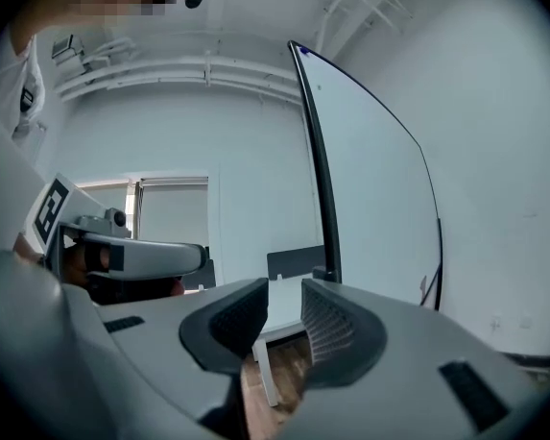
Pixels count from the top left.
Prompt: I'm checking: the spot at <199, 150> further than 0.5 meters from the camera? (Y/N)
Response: Y

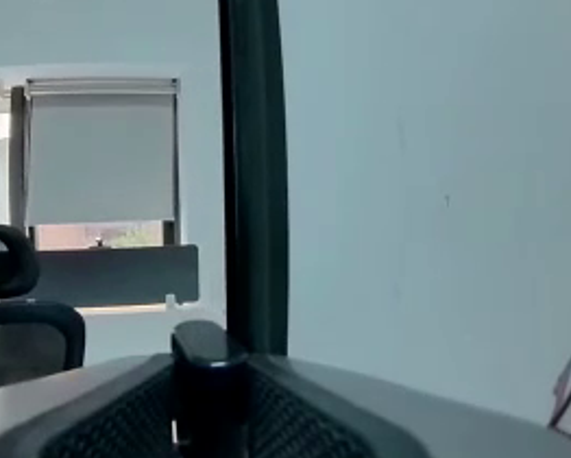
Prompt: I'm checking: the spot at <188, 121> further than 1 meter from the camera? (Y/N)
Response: Y

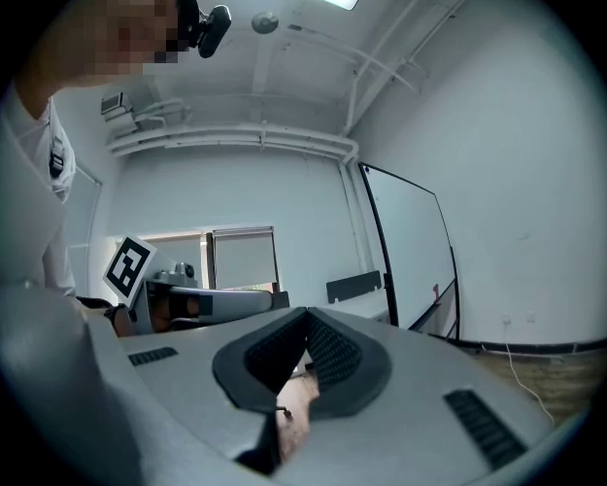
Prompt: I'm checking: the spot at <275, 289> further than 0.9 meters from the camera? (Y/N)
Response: Y

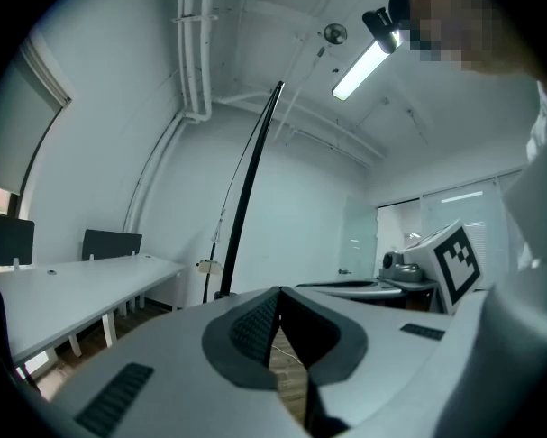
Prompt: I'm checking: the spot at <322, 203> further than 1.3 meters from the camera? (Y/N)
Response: Y

